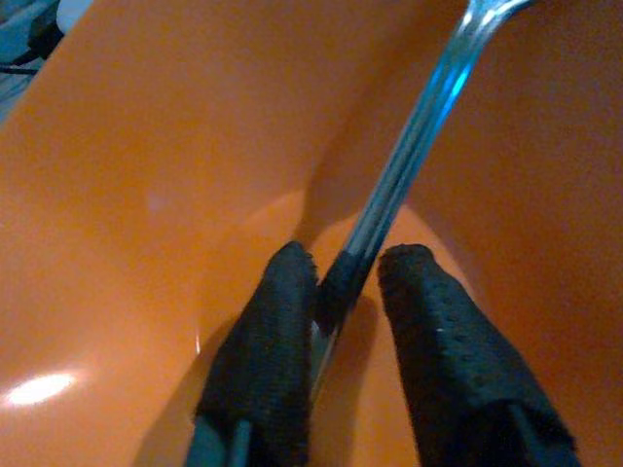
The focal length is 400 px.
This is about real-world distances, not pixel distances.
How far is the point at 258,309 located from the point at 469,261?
0.255 ft

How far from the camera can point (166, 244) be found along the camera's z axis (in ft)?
0.485

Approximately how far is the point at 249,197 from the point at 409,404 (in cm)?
10.3

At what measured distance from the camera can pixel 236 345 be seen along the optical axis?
0.065m

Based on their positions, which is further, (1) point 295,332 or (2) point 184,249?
(2) point 184,249

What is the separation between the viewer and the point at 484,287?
11.8 centimetres

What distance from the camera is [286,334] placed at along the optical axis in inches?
2.63

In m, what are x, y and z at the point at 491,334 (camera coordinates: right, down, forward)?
(0.030, 0.016, 0.065)

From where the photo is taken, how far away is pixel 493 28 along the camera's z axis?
9.5cm

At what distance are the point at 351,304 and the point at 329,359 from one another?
14mm

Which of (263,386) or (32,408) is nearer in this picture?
(263,386)

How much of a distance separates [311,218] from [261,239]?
21 mm

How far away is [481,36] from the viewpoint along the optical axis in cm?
9.5

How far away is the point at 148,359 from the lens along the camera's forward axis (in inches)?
5.42

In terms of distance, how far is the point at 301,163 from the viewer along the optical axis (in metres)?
0.148

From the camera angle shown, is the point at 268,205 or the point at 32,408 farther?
the point at 268,205

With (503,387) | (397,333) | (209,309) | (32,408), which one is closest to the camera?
(503,387)

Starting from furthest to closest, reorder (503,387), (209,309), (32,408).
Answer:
(209,309), (32,408), (503,387)

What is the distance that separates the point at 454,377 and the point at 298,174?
0.341 ft

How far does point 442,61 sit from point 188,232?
0.343 feet

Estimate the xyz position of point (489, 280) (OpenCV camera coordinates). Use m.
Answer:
(0.053, 0.013, 0.117)

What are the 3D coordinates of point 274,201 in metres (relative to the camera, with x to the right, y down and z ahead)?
(-0.014, -0.013, 0.154)

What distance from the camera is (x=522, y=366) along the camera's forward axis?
0.062 m
